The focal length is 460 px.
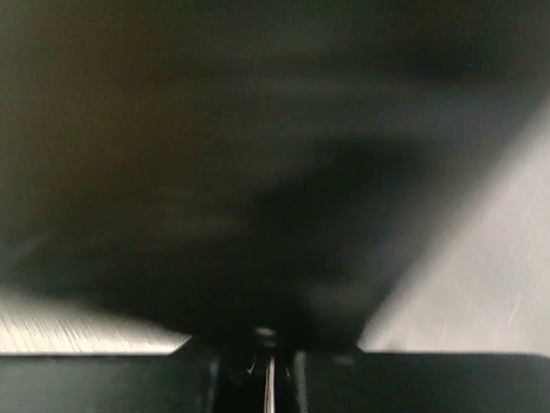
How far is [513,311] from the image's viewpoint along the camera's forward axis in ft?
1.081

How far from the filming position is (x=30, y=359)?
0.035 m

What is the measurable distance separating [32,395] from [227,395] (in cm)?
1.9

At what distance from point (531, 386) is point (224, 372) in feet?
0.083

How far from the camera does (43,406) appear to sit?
1.26 inches

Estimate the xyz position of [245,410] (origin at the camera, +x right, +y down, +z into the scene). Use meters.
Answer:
(-0.003, 0.023, 0.051)

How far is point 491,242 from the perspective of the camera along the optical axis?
341 mm

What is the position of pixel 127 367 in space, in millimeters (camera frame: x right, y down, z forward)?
(-11, 12, 35)

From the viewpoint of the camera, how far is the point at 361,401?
32 millimetres

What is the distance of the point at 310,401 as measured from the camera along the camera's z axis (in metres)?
0.038

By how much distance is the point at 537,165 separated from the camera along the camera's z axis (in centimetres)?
34.5

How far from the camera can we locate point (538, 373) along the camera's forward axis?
0.111ft

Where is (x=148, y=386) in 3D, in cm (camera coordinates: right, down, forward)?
(-0.9, 1.3, 3.3)

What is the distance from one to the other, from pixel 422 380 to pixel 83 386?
0.025 meters

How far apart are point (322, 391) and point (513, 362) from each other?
0.015m

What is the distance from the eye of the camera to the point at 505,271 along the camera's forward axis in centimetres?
33.6
